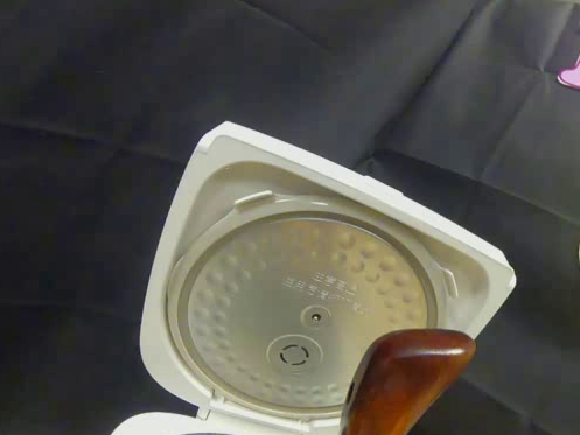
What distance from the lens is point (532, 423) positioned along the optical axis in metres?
0.496

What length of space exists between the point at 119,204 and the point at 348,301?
717mm

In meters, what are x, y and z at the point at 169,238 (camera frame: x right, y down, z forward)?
(-0.071, 0.012, 0.213)

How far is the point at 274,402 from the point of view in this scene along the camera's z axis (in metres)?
0.268

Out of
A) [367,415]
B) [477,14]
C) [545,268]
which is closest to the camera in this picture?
[367,415]

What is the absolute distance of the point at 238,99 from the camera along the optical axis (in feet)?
2.726

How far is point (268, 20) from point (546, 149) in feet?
2.332

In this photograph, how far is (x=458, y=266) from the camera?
0.231 metres

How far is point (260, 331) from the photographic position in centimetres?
25.1

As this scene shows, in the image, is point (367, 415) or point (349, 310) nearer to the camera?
point (367, 415)

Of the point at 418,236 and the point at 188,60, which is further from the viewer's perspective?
the point at 188,60

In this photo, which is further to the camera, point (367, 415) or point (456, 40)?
point (456, 40)

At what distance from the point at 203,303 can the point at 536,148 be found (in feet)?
2.544

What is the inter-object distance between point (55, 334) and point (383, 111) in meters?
1.105

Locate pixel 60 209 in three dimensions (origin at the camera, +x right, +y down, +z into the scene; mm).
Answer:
(-533, -49, 747)

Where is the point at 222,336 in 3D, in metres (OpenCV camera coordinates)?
(-0.050, 0.092, 0.250)

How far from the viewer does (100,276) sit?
82.9 cm

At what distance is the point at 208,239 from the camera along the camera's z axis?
0.223 m

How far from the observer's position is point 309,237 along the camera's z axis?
23.0cm

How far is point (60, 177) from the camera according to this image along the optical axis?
72.7 cm

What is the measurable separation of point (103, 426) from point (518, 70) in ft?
5.352

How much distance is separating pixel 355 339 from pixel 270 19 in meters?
0.840

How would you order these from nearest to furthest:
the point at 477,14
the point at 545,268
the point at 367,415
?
the point at 367,415, the point at 545,268, the point at 477,14
